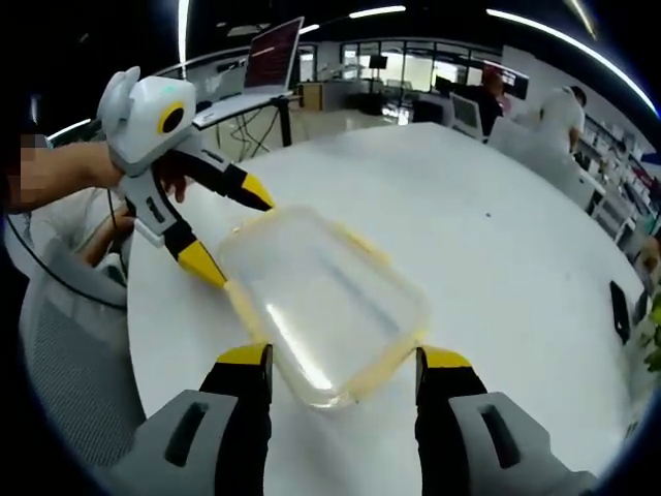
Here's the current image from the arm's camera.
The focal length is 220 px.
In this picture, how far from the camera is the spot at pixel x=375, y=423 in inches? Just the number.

5.5

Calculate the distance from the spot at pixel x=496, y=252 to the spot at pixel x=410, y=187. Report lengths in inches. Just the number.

7.8

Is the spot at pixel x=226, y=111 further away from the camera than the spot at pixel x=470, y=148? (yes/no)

No.

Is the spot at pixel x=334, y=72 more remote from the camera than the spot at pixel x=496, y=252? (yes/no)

Yes.

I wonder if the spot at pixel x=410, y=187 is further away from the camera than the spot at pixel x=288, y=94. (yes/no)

No.

